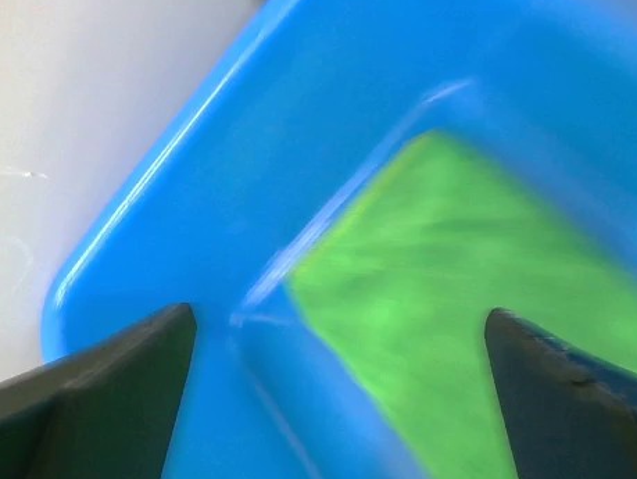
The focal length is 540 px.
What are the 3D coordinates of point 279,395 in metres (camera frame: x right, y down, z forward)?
(-0.026, 0.103, 0.359)

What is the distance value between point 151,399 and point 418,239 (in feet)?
0.773

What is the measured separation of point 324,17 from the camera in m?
0.278

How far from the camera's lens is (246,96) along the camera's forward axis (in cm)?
28.7

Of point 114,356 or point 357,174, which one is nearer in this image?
point 114,356

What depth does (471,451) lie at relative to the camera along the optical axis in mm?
289

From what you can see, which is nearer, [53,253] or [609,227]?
[609,227]

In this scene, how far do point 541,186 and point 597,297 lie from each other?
70mm

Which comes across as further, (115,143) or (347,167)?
(347,167)

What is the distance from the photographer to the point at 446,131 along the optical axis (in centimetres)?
34.0

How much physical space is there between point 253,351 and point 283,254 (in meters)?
0.071

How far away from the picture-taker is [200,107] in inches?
11.15

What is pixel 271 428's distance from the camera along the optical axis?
13.69 inches

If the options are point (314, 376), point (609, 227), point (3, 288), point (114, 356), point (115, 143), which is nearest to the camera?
point (114, 356)

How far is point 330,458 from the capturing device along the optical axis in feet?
1.082

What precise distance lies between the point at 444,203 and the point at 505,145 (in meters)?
0.050

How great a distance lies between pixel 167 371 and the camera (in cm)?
12.9

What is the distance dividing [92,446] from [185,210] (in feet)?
0.753

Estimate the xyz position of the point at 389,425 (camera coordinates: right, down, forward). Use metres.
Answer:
(0.042, 0.110, 0.315)

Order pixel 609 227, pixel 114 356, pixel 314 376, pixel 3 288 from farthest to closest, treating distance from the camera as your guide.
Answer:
pixel 314 376
pixel 3 288
pixel 609 227
pixel 114 356

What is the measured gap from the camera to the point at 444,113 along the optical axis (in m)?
0.345

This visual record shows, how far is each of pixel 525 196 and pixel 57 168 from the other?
262 mm

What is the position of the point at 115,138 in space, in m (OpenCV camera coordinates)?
(-0.119, -0.059, 0.325)
